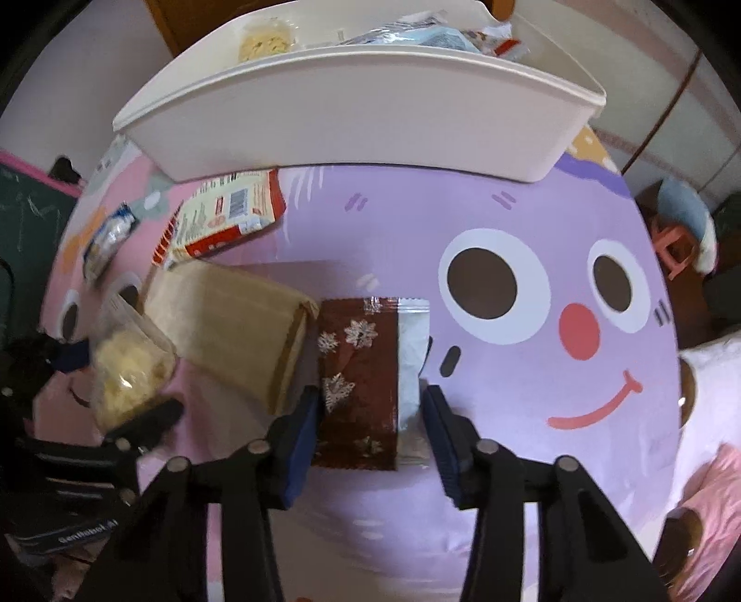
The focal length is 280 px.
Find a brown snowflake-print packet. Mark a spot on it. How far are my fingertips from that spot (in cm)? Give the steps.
Where the fingertips would meet: at (373, 396), depth ≈ 12.9 cm
Brown snowflake-print packet: at (359, 331), depth ≈ 12.2 cm
Forward = object depth - fingertip depth = 12.2 - 12.9 = -0.7 cm
Right of the fingertips ≈ -0.6 cm
Down from the fingertips ≈ -3.1 cm
Distance = √(forward² + right² + down²) = √((-0.7)² + (-0.6)² + (-3.1)²) = 3.2 cm
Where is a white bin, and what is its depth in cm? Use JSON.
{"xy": [397, 105], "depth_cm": 11.2}
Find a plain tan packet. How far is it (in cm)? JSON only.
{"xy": [240, 324], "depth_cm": 12.8}
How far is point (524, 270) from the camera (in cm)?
14.2
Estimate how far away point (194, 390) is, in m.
0.135
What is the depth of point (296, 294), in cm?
13.2
